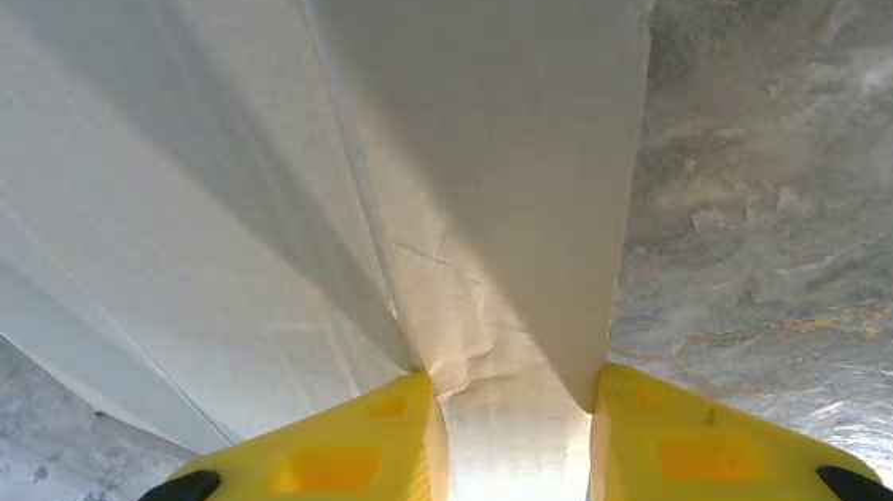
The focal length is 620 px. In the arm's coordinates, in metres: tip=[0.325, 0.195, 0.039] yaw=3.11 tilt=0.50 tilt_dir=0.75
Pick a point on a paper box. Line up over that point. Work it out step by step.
Paper box: at (479, 24)
Going straight down, the gripper lands at: (552, 314)
Offset right in the image ≈ -0.013 m
Offset up in the image ≈ 0.049 m
Image right, in the arm's axes = (cos(yaw), sin(yaw)) = (cos(3.11), sin(3.11)) = (-1.000, 0.032)
Image up, in the arm's axes = (-sin(yaw), cos(yaw)) = (-0.032, -1.000)
Move = offset right × image right + offset up × image up = -0.013 × (-1.000, 0.032) + 0.049 × (-0.032, -1.000) = (0.011, -0.049) m
Target = tip + move = (0.325, 0.195) + (0.011, -0.049) = (0.336, 0.146) m
Distance to move = √(0.011² + (-0.049)²) = 0.050 m
Lined up before moving (within 0.02 m)? 0.050 ≥ 0.02, so no
